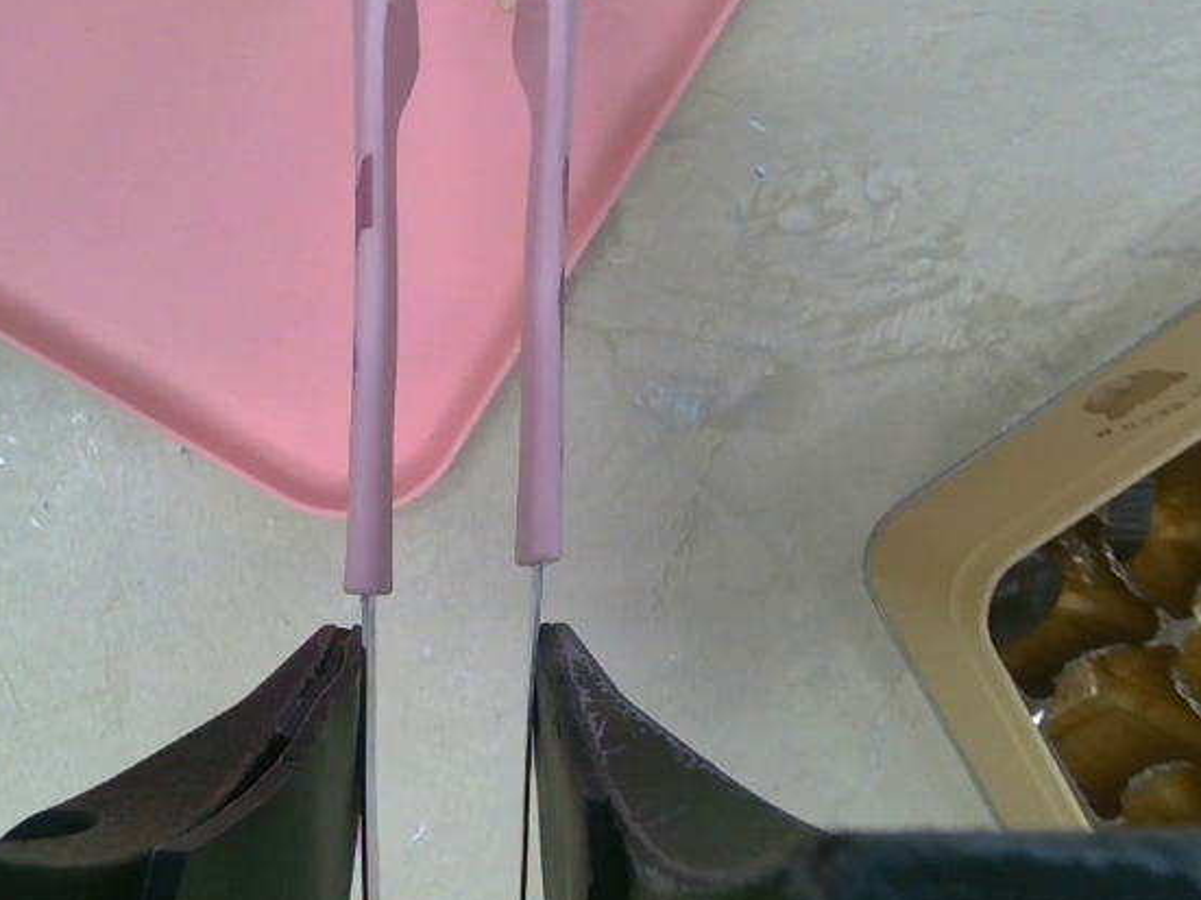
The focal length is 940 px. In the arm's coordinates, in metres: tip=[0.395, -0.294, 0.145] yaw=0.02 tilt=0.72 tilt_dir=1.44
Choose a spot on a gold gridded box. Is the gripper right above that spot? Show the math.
Gold gridded box: at (1143, 574)
Where the gripper would land: (411, 521)
Offset right in the image ≈ 0.208 m
Offset up in the image ≈ -0.012 m
Image right, in the arm's axes = (cos(yaw), sin(yaw)) = (cos(0.02), sin(0.02)) = (1.000, 0.020)
Image up, in the arm's axes = (-sin(yaw), cos(yaw)) = (-0.020, 1.000)
Move = offset right · image right + offset up · image up = 0.208 · (1.000, 0.020) + (-0.012) · (-0.020, 1.000) = (0.208, -0.008) m
New position = tip + move = (0.395, -0.294) + (0.208, -0.008) = (0.603, -0.302) m
Distance to move = √(0.208² + (-0.008)²) = 0.208 m
Lined up (within 0.02 m)? 0.208 ≥ 0.02, so no
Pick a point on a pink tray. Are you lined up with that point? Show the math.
Pink tray: at (53, 127)
Where the gripper would land: (411, 521)
Offset right in the image ≈ -0.093 m
Offset up in the image ≈ 0.105 m
Image right, in the arm's axes = (cos(yaw), sin(yaw)) = (cos(0.02), sin(0.02)) = (1.000, 0.020)
Image up, in the arm's axes = (-sin(yaw), cos(yaw)) = (-0.020, 1.000)
Move = offset right · image right + offset up · image up = -0.093 · (1.000, 0.020) + 0.105 · (-0.020, 1.000) = (-0.095, 0.103) m
New position = tip + move = (0.395, -0.294) + (-0.095, 0.103) = (0.300, -0.191) m
Distance to move = √((-0.095)² + 0.103²) = 0.140 m
Lined up (within 0.02 m)? 0.140 ≥ 0.02, so no
